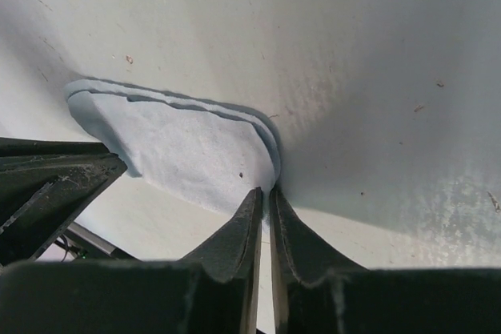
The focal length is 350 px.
Operator: How far ahead of your fingertips is the cloth located at (184,148), counting only the way the gripper faces?
Robot: 2.6 cm
Operator: Sideways move to line up with the cloth located at (184,148), please.
Robot: left 3.9 cm
